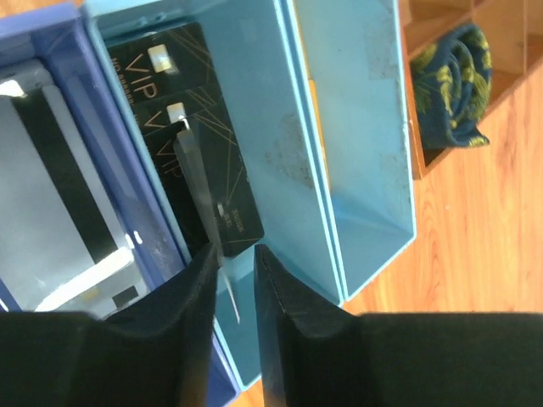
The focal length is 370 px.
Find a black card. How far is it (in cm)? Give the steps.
Location: (161, 63)
Endpoints: (153, 34), (170, 94)
Apparent span = sqrt((170 - 153)**2 + (94 - 34)**2) = 62 px
Actual span ~ 2.7 cm
Depth = focal length * actual span / apparent span = 370 * 2.7 / 62 = 16.1 cm
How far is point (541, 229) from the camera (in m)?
0.59
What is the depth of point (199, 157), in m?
0.19
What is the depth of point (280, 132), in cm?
17.4
